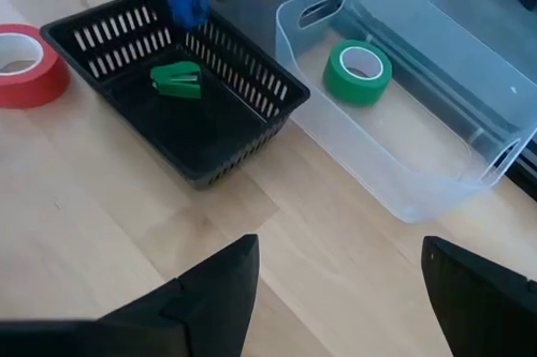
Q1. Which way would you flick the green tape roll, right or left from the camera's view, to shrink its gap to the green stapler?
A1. left

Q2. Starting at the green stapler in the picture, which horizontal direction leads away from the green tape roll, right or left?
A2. left

